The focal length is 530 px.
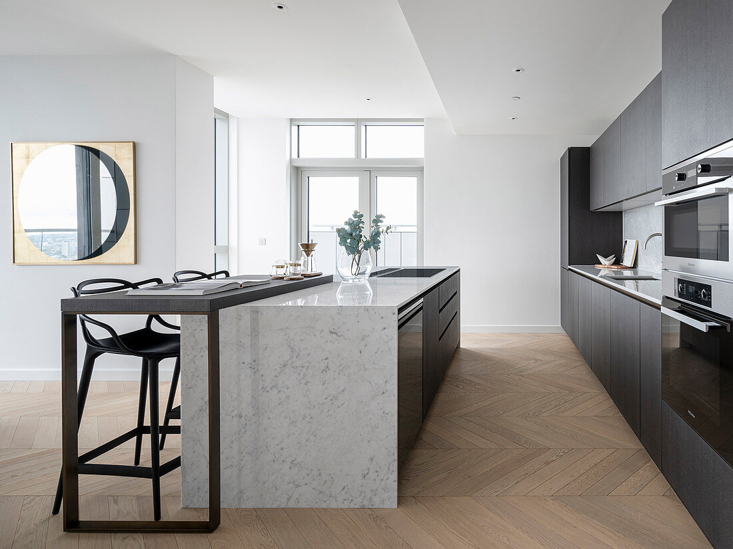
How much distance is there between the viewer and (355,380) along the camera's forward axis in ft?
6.75

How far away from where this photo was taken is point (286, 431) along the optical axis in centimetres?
207

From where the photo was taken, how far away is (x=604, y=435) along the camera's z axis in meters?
2.94

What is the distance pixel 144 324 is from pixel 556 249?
479 centimetres

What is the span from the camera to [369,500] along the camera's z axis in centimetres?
209

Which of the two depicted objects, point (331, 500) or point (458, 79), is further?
point (458, 79)

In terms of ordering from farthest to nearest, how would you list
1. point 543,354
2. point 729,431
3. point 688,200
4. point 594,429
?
point 543,354 → point 594,429 → point 688,200 → point 729,431

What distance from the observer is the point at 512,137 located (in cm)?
662

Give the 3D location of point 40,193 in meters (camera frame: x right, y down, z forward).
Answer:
(-2.66, -0.66, 4.34)

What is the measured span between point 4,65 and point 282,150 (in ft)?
10.2

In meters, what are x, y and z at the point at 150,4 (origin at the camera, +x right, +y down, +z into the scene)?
(-1.42, -1.78, 3.51)

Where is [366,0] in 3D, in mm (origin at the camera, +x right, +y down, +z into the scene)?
(-2, -1776, 3445)

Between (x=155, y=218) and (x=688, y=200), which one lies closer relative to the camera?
(x=688, y=200)

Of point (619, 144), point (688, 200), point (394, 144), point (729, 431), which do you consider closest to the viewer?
point (729, 431)

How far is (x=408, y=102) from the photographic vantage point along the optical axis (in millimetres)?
5930

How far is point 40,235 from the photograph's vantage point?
4.36 m

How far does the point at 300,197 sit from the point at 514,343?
3.33 metres

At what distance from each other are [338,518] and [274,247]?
5.14m

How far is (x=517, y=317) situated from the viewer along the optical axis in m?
6.70

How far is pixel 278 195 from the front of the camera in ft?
22.4

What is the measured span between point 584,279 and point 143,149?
12.7 feet

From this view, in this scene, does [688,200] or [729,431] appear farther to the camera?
[688,200]

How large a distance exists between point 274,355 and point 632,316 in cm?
193
